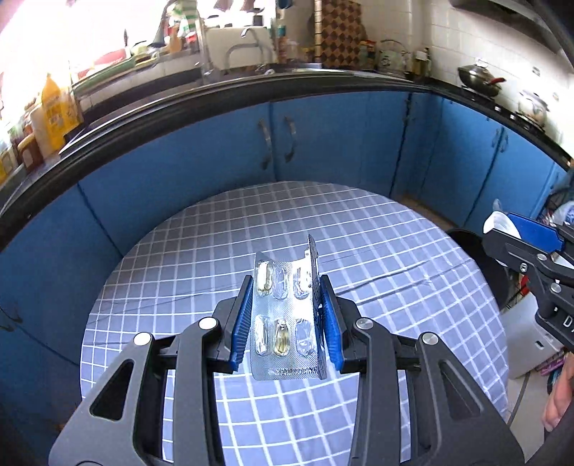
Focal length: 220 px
The depth gap between the spot at x=418, y=290 and the farther spot at x=419, y=110 is 23.8 in.
The depth gap between the spot at x=341, y=247 and the farther spot at x=182, y=83 is 13.2 in.
The depth gap between the spot at x=218, y=53 and the farther spot at x=240, y=70 is 3.8 in.
The spot at x=459, y=224 lies at a distance from the spot at x=341, y=247 of about 51.6 in.
The distance from the camera to the spot at x=459, y=224 is 43.3 in.
